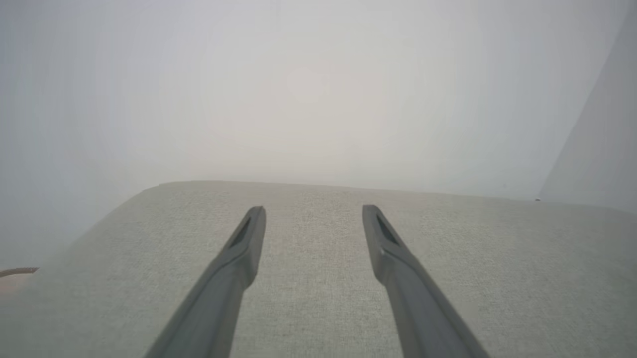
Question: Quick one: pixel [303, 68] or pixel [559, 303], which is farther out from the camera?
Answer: Pixel [303, 68].

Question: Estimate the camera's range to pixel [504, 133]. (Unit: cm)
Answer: 63.6 cm.

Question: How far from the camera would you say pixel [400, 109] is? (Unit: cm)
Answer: 60.3 cm.

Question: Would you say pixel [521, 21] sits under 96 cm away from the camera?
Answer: Yes.

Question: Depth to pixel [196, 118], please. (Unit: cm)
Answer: 59.7 cm.

